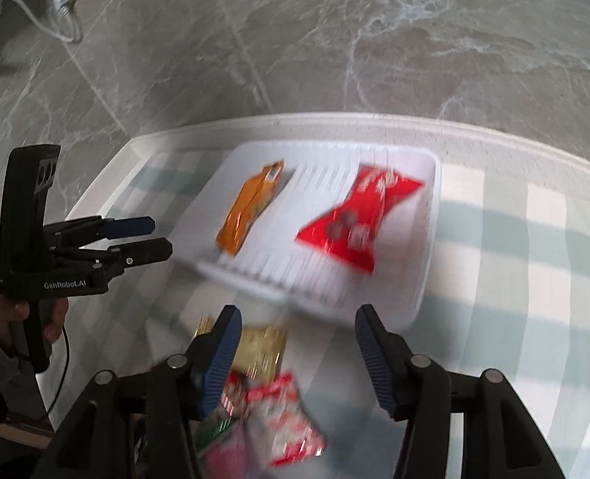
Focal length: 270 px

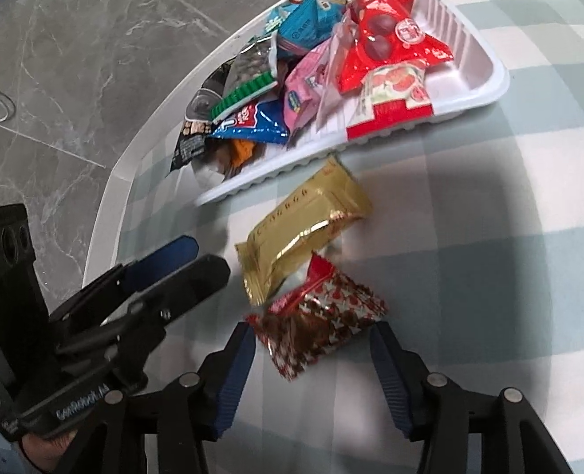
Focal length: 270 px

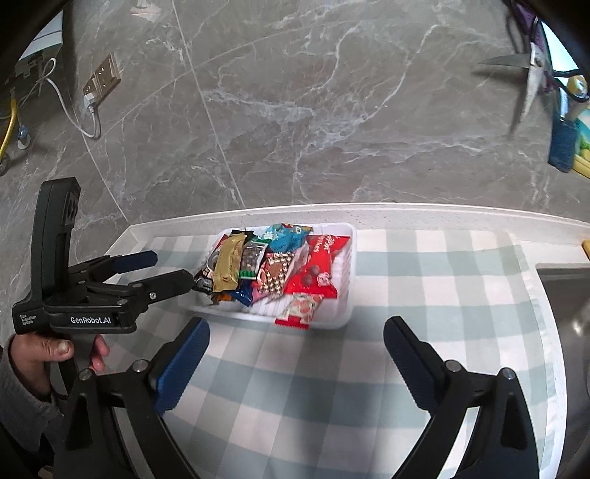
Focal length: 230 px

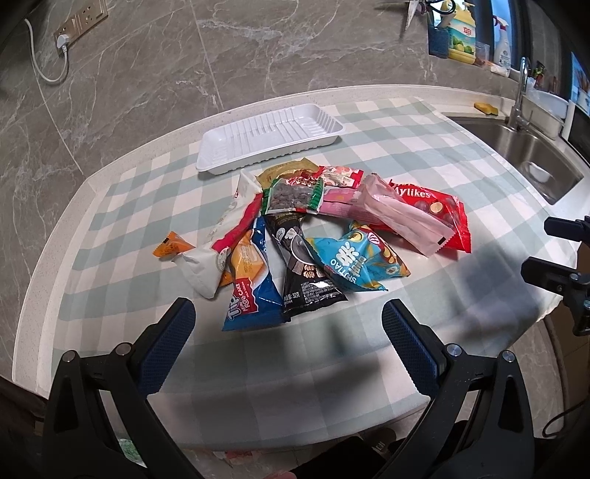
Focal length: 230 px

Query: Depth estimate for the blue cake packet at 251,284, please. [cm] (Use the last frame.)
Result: 19.8 centimetres
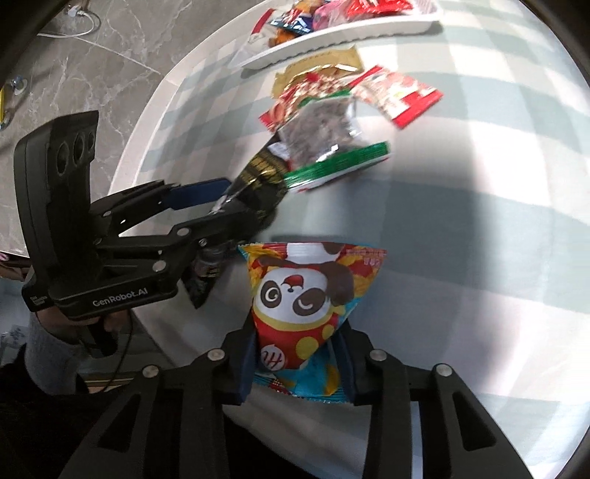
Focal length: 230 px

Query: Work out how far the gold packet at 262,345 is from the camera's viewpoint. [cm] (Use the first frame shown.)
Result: 20.3 centimetres
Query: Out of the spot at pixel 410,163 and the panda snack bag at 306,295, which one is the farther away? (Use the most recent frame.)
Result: The spot at pixel 410,163
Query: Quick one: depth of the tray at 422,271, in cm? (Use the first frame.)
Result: 17.9 centimetres
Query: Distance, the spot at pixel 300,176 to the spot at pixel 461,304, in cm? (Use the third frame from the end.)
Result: 32.3 centimetres
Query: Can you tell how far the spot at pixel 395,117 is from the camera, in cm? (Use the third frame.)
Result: 25.5 centimetres
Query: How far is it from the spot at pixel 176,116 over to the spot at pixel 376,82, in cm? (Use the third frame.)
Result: 34.4 centimetres
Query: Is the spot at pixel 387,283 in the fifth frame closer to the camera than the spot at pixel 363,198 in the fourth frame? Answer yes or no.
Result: Yes
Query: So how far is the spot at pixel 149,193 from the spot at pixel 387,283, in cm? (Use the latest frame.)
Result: 18.3 centimetres
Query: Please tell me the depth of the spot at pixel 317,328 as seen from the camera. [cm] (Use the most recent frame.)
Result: 9.0 centimetres
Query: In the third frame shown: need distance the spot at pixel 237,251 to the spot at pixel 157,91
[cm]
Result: 35.1 centimetres
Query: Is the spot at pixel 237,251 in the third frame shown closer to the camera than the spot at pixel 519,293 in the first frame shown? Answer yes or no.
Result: No
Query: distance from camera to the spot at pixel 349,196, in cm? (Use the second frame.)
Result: 14.1 centimetres
